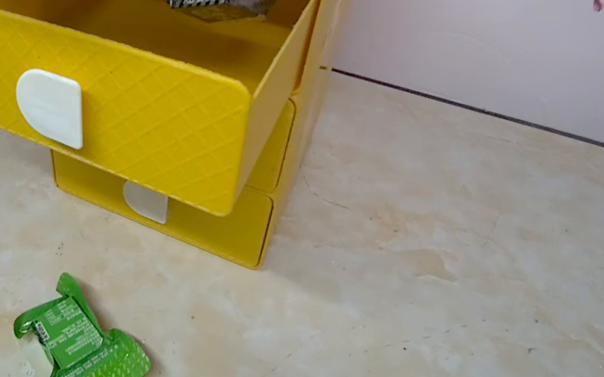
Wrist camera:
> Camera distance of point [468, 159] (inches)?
It's 23.0 in away.
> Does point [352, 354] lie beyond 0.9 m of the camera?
Nope.
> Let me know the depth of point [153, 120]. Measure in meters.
Maybe 0.222 m.
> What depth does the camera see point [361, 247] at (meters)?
Its depth is about 0.469 m.
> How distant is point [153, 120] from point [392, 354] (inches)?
That's roughly 9.9 in.
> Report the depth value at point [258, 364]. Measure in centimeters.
36.9 cm from the camera.
